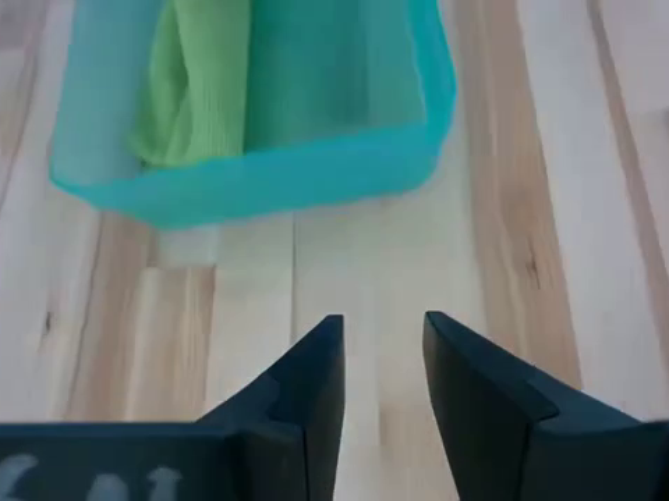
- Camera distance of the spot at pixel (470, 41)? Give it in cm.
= 27.1
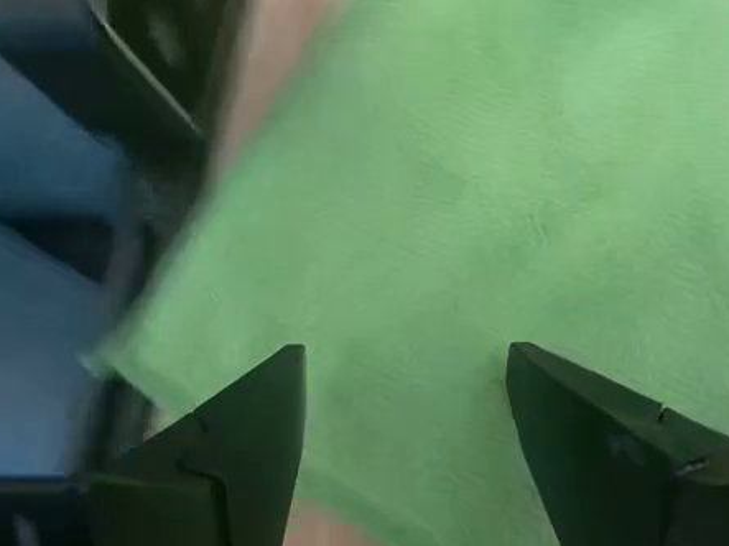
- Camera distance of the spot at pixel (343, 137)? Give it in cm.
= 13.7
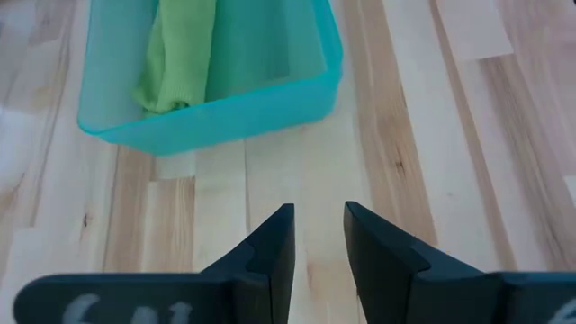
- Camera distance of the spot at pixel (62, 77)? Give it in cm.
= 31.3
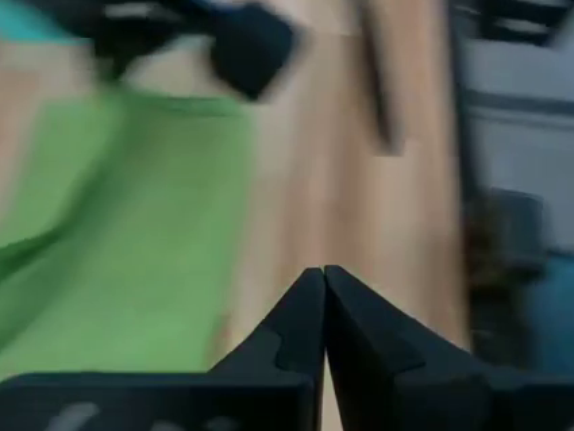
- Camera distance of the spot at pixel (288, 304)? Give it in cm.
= 8.3
